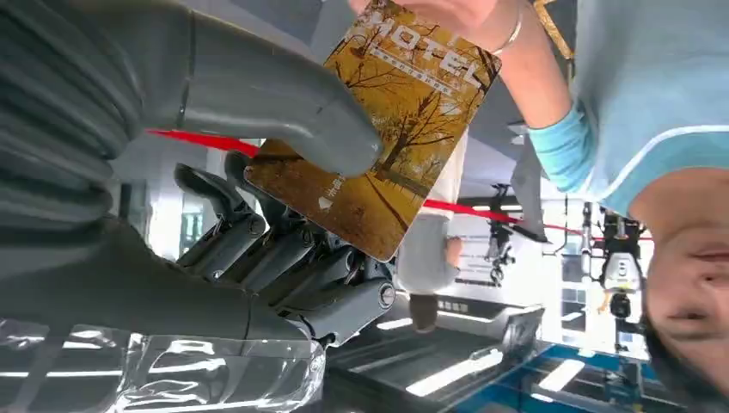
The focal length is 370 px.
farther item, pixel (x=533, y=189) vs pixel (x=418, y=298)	Pixel (x=533, y=189)
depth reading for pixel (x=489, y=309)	6.83 m
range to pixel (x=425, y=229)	2.30 m
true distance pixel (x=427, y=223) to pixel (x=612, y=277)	2.18 m
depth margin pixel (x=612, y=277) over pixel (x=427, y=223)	1.03 m
